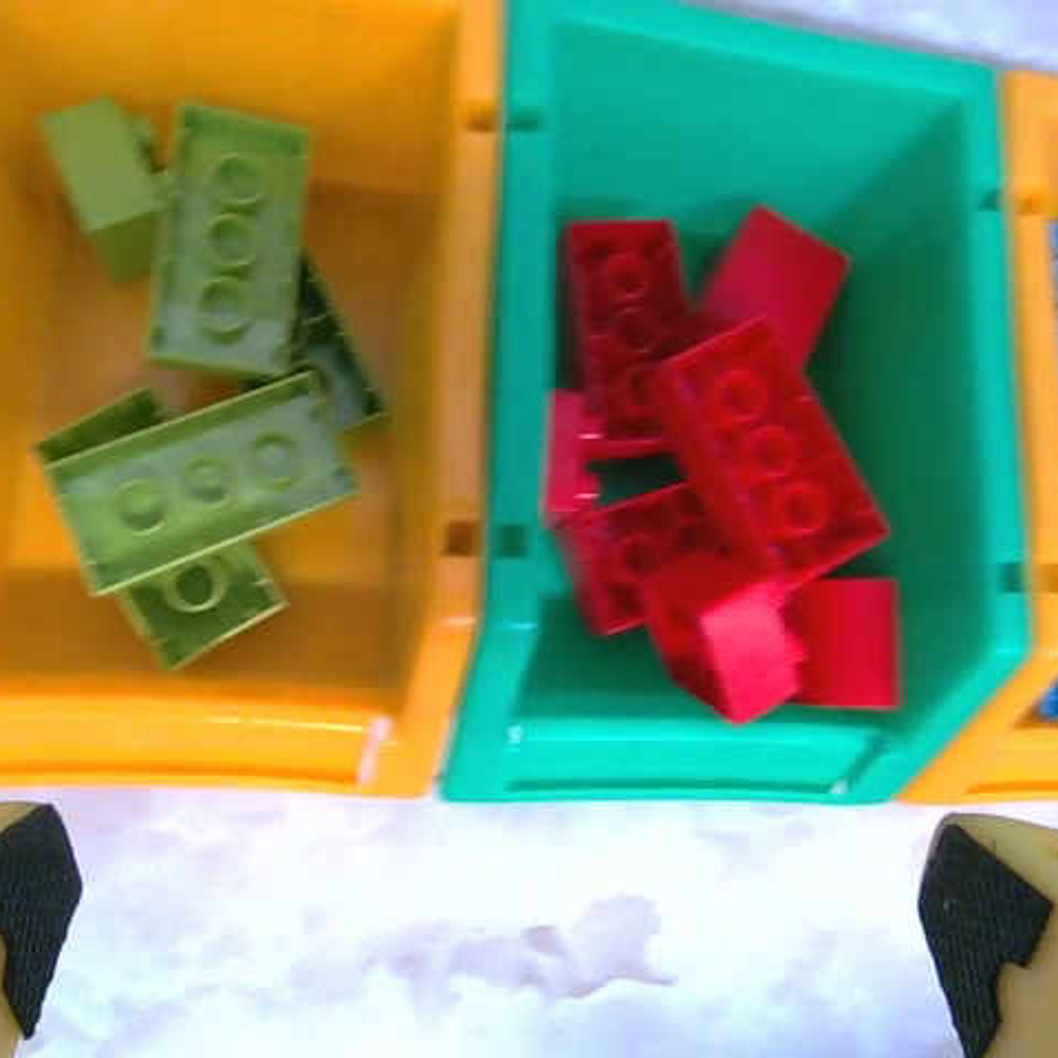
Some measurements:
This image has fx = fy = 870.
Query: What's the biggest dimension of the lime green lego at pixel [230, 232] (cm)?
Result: 6.2
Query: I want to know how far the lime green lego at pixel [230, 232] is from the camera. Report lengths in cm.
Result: 20.6
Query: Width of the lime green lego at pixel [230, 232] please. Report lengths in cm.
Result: 3.2
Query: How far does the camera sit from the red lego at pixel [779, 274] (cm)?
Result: 23.6
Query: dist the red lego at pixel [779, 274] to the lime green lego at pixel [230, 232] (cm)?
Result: 14.4
